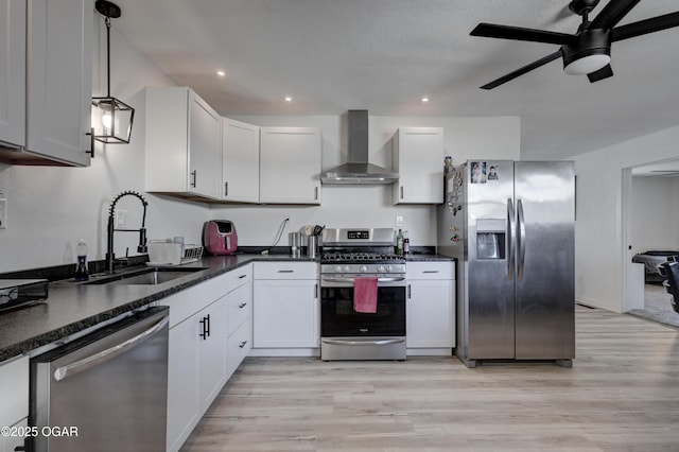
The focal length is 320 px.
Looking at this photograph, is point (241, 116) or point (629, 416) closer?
point (629, 416)

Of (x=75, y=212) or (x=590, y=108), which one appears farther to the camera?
(x=590, y=108)

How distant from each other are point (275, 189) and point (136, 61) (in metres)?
1.52

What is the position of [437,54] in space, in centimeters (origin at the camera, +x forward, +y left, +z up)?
(240, -73, 127)

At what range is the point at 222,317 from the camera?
2.14m

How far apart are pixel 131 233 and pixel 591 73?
3292 millimetres

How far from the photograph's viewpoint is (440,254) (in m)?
3.44

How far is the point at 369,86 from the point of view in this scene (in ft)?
9.52

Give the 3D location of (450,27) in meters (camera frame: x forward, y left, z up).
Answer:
(2.08, -0.71, 1.28)

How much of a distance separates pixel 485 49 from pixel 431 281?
1915mm

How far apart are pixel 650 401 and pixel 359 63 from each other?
3187 mm

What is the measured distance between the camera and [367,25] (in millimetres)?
2070

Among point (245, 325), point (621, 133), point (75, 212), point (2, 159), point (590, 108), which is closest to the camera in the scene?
point (2, 159)

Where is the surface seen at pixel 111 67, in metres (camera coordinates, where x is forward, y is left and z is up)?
(2.09, 1.47, 1.03)

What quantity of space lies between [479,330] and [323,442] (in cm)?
166

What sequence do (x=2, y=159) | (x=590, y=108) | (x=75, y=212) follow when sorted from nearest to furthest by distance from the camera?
(x=2, y=159) < (x=75, y=212) < (x=590, y=108)

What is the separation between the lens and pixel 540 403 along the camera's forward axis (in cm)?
222

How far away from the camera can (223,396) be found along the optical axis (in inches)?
90.0

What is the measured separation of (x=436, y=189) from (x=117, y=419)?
9.89ft

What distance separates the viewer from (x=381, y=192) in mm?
3633

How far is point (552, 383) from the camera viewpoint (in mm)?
2508

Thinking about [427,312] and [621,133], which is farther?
[621,133]

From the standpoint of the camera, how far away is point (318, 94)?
308 cm
